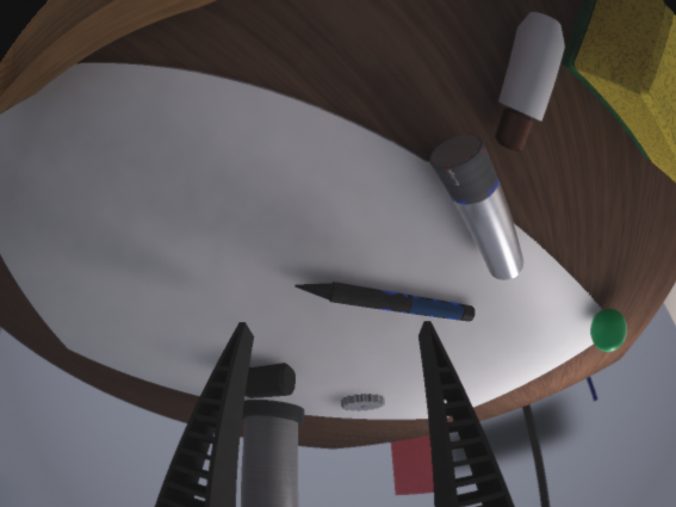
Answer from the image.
**Along the approach axis only, how far from the fingertips to the spot at [147, 369] (millimetres)?**
About 15 mm along the axis.

**Please find the distance between the charger @ [271, 381] and the gripper's fingertips. Report lengths in millimetres.**
99 mm from the fingertips.

**I need the approach-axis distance from the fingertips to the plug @ [529, 78]. Report lengths in millimetres.**
About 11 mm, forward only.

**how far do I still have to push forward to be even with the pen @ [389, 301]
Report lengths in millimetres.**
Around 15 mm forward.

**what's the side-to-side gap from the fingers to the battery @ [479, 202]
Report lengths in millimetres.**
Close to 50 mm right.

**Relative to the hand, does the plug @ [529, 78] fall on the left or right?**
I'm going with right.

